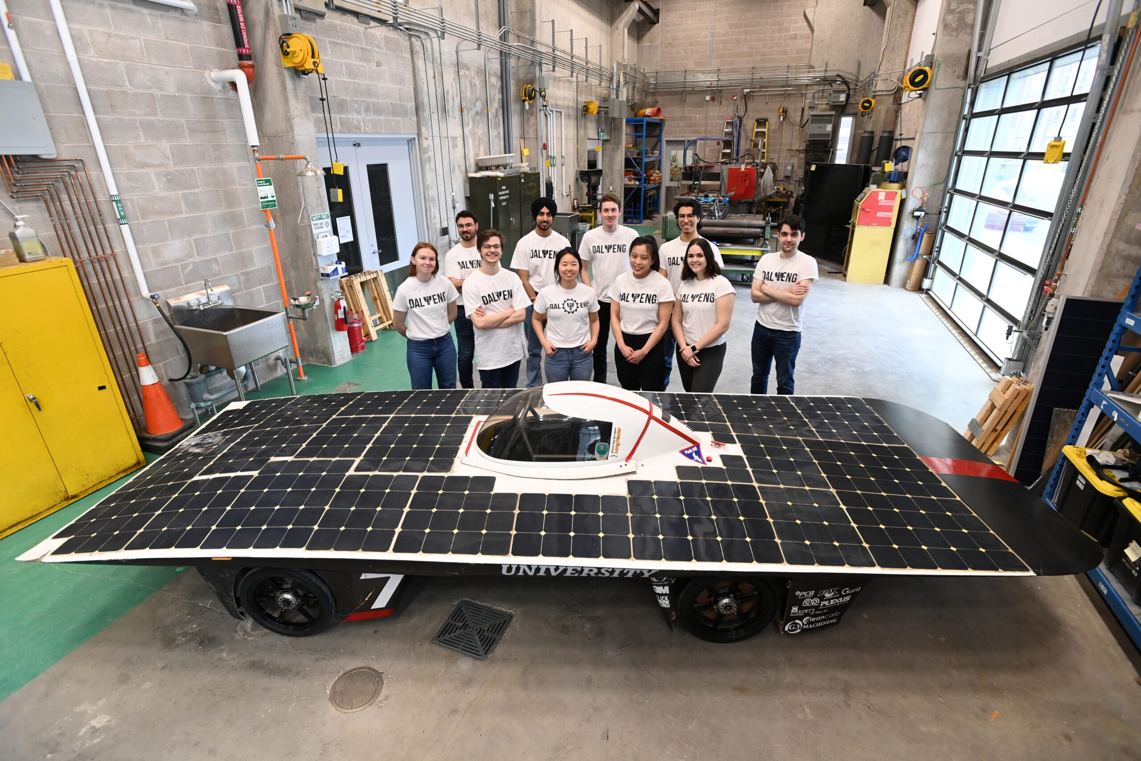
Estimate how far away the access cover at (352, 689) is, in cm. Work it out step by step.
Opposite edges: (330, 688), (382, 688)
Real size: about 23.8 cm
Size in pixels = 382 - 330 = 52 px
Focal length: about 540 px
Distance = focal length * real size / size in pixels = 540 * 23.8 / 52 = 247.2 cm
